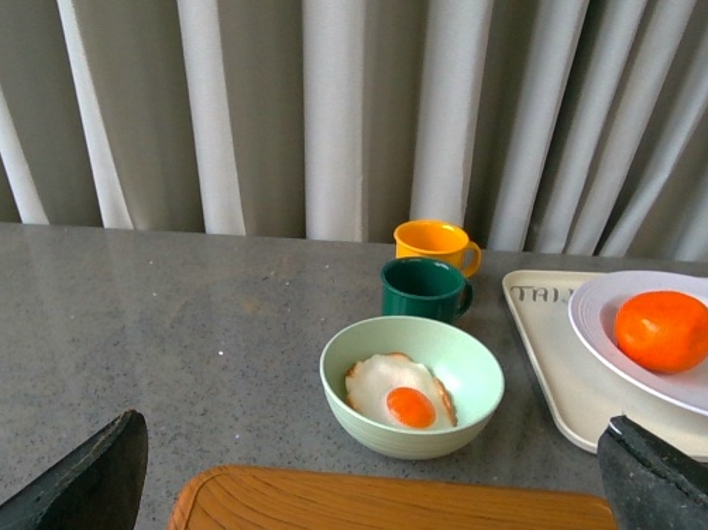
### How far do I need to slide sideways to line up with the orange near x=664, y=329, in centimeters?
27.2 centimeters right

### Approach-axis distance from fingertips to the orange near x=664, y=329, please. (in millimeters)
about 307 millimeters

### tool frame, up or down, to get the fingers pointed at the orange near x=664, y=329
down

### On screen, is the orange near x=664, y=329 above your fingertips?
yes

